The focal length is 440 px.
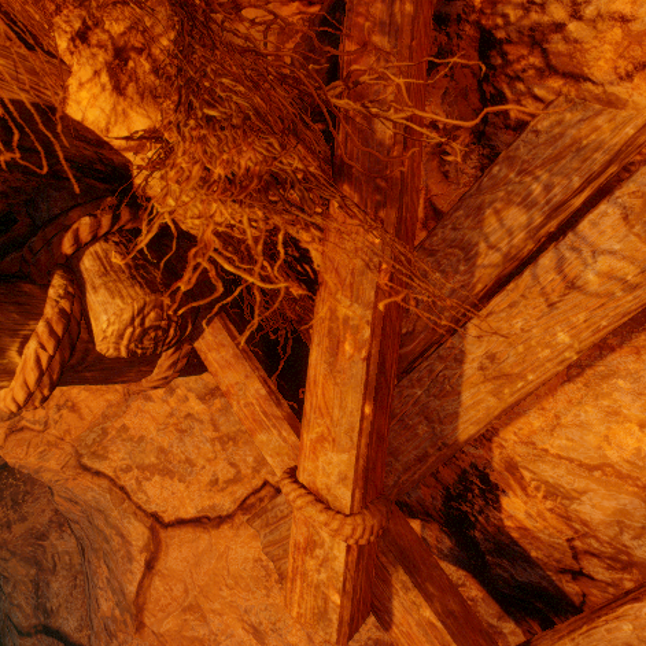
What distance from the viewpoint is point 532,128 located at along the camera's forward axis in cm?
119

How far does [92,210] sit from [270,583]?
172cm

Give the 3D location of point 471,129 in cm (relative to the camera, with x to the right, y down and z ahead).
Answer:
(46, -61, 138)

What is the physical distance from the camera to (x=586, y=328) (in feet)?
3.76

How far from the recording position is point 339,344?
43.6 inches

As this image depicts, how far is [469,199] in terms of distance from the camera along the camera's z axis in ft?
4.17

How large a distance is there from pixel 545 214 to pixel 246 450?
1568 mm

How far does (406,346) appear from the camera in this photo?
1379 mm

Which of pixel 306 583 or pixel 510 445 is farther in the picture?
pixel 510 445

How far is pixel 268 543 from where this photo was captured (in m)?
1.65

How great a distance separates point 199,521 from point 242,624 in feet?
1.56

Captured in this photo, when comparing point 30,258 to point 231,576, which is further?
point 231,576

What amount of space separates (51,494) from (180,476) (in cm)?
116

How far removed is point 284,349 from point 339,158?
0.95 meters

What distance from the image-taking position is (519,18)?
1.10 meters

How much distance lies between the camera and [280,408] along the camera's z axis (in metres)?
1.38

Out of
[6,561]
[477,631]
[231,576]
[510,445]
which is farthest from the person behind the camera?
[6,561]

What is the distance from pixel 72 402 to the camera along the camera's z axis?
238 cm

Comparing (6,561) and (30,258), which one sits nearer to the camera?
(30,258)

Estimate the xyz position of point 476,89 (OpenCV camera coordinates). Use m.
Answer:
(0.45, -0.69, 1.30)

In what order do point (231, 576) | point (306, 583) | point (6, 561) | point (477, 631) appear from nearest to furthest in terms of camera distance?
point (306, 583)
point (477, 631)
point (231, 576)
point (6, 561)

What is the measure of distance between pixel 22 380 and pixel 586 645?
5.17 feet

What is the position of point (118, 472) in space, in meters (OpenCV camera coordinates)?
(-1.10, 0.80, 2.31)
